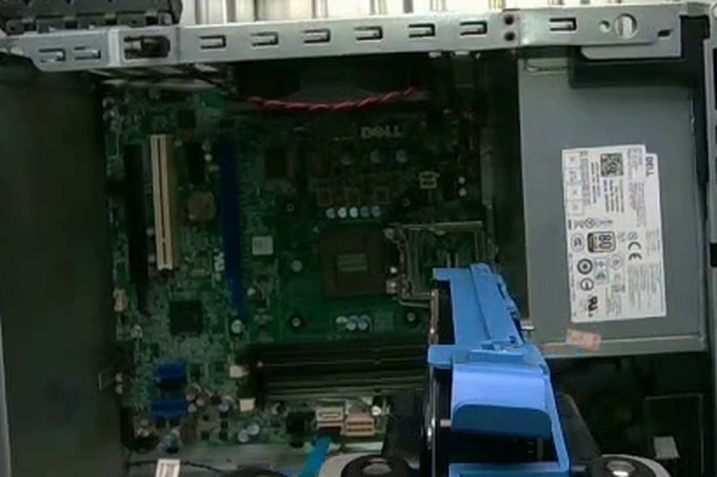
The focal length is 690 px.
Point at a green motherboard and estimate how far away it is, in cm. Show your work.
Pixel: (281, 237)
Edge pixels: (113, 269), (487, 252)
Span in the image = √((487 − 113)² + (269 − 252)²) = 374 px
True span ≈ 24.3 cm
Depth = focal length × true span ÷ span in the image = 690 × 24.3 ÷ 374 = 44.8 cm
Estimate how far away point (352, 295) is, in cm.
44.5
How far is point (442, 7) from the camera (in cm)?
46.0
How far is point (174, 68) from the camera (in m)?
0.315
